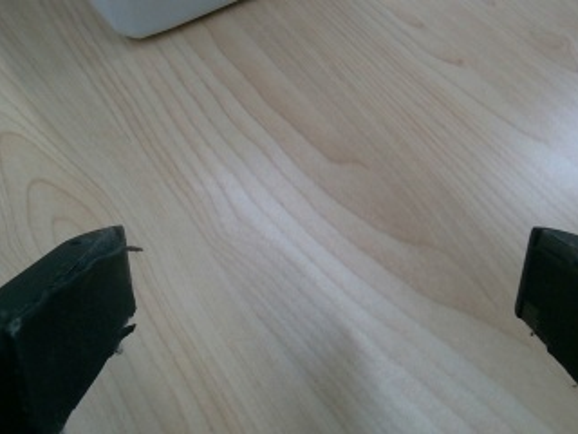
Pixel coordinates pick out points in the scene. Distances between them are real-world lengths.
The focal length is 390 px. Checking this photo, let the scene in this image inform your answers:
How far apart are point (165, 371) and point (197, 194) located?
74 mm

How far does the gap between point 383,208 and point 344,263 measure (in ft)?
0.11

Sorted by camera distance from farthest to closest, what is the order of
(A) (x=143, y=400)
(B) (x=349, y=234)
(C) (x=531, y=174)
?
1. (C) (x=531, y=174)
2. (B) (x=349, y=234)
3. (A) (x=143, y=400)

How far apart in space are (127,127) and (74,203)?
0.04m

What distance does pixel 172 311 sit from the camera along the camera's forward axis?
0.513ft

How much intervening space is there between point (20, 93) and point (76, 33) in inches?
1.73

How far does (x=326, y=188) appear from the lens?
18.5 cm

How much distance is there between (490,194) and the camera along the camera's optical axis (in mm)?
196

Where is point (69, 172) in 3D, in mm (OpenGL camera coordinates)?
(-97, 20, -174)

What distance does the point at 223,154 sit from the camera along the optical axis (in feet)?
0.61

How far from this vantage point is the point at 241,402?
0.15 m

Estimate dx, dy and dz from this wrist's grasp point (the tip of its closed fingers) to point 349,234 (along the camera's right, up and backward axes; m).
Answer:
(0.018, -0.001, -0.066)

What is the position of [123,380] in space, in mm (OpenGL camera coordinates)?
(-61, -60, -145)

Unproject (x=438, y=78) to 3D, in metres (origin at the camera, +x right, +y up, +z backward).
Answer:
(0.084, 0.078, -0.221)

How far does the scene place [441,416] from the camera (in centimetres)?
15.3

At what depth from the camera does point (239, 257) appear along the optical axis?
0.551 ft

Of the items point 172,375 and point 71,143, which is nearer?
point 172,375

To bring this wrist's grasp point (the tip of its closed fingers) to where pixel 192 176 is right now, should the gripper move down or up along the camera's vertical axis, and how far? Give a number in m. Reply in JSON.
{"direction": "up", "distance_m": 0.025}

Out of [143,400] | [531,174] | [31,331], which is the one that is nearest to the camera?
[31,331]

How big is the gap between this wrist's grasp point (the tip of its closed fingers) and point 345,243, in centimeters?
6.6

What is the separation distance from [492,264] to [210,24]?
19.2 cm

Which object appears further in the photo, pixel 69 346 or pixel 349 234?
pixel 349 234

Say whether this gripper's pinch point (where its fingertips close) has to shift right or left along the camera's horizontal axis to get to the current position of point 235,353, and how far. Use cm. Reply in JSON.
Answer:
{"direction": "left", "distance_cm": 3.0}

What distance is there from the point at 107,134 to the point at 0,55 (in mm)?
71

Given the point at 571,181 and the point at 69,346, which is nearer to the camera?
the point at 69,346

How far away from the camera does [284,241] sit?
0.568 feet

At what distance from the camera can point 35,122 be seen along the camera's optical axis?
18.1 centimetres
